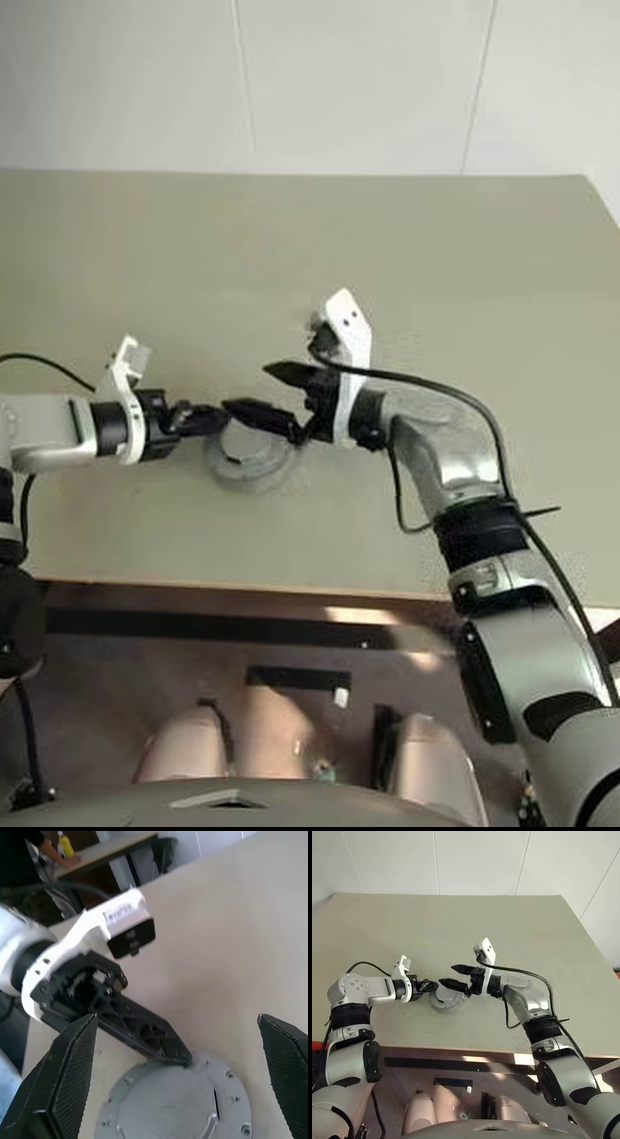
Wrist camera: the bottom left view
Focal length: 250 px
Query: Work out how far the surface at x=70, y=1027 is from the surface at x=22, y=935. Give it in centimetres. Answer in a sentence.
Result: Between the surface at x=70, y=1027 and the surface at x=22, y=935, the distance is 12.7 centimetres.
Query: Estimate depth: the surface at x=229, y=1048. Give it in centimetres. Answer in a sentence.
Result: The depth at the surface at x=229, y=1048 is 20.9 centimetres.
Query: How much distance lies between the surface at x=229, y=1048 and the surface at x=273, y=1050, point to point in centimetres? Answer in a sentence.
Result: Between the surface at x=229, y=1048 and the surface at x=273, y=1050, the distance is 12.1 centimetres.
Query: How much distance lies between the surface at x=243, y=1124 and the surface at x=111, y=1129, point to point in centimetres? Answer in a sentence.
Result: Measured point to point, the surface at x=243, y=1124 and the surface at x=111, y=1129 are 8.5 centimetres apart.
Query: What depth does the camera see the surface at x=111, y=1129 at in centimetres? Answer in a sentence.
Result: Relative to the camera, the surface at x=111, y=1129 sits at a depth of 17.0 centimetres.
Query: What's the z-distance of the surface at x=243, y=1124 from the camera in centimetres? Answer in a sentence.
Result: The surface at x=243, y=1124 is at a depth of 15.1 centimetres.
